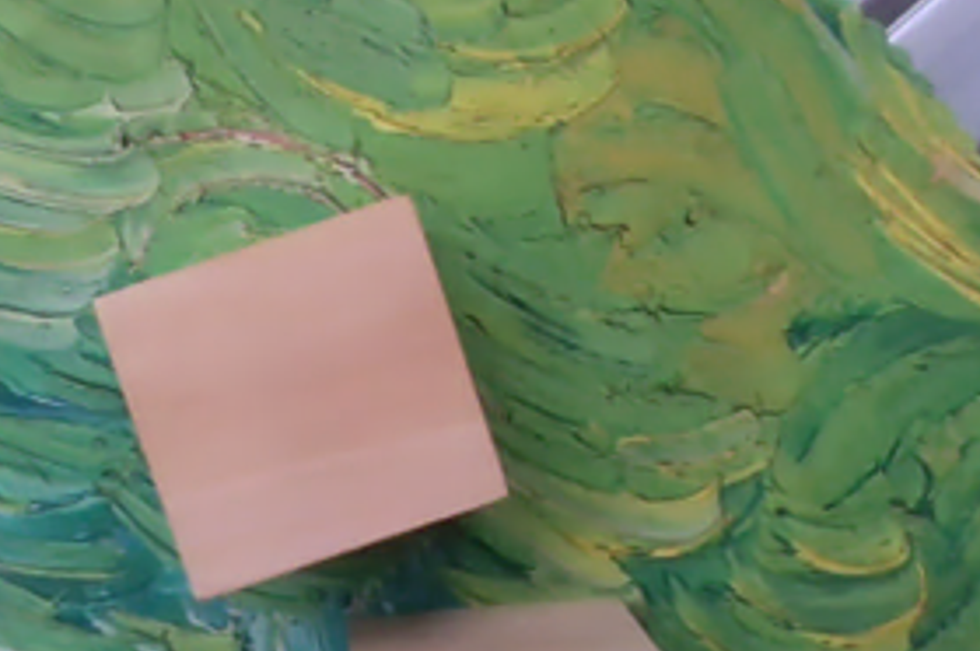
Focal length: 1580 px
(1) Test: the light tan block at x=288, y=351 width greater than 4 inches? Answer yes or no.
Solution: no
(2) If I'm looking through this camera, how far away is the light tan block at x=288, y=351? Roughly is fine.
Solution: I'd say 11 inches.
